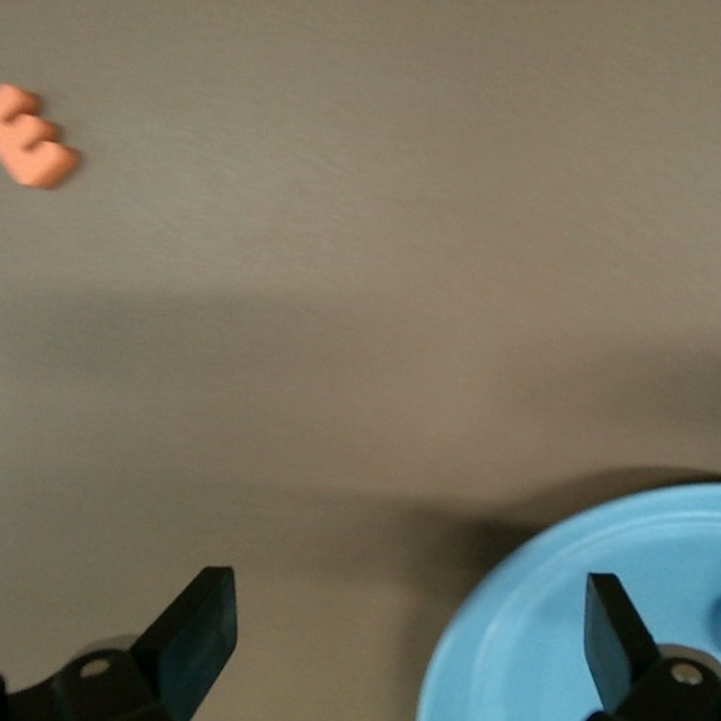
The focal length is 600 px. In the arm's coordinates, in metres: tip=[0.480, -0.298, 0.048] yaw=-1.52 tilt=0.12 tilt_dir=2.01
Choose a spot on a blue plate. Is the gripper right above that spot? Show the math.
Blue plate: pixel (701, 554)
Spot straight below the gripper: (439, 522)
Gap right in the picture ≈ 0.092 m
Gap up in the picture ≈ -0.007 m
Picture right, in the arm's axes = (cos(yaw), sin(yaw)) = (cos(-1.52), sin(-1.52)) = (0.051, -0.999)
Picture up, in the arm's axes = (-sin(yaw), cos(yaw)) = (0.999, 0.051)
Move = gap right * picture right + gap up * picture up = 0.092 * (0.051, -0.999) + (-0.007) * (0.999, 0.051) = (-0.002, -0.092) m
Target = tip + move = (0.480, -0.298) + (-0.002, -0.092) = (0.478, -0.390) m
Length of the move = sqrt((-0.002)^2 + (-0.092)^2) = 0.092 m
Lined up (within 0.02 m)? 0.092 >= 0.02, so no
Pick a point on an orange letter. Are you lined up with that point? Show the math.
Orange letter: pixel (8, 123)
Spot straight below the gripper: (439, 522)
Gap right in the picture ≈ -0.150 m
Gap up in the picture ≈ 0.147 m
Picture right, in the arm's axes = (cos(yaw), sin(yaw)) = (cos(-1.52), sin(-1.52)) = (0.051, -0.999)
Picture up, in the arm's axes = (-sin(yaw), cos(yaw)) = (0.999, 0.051)
Move = gap right * picture right + gap up * picture up = -0.150 * (0.051, -0.999) + 0.147 * (0.999, 0.051) = (0.139, 0.157) m
Target = tip + move = (0.480, -0.298) + (0.139, 0.157) = (0.619, -0.141) m
Length of the move = sqrt(0.139^2 + 0.157^2) = 0.210 m
Lined up (within 0.02 m)? 0.210 >= 0.02, so no
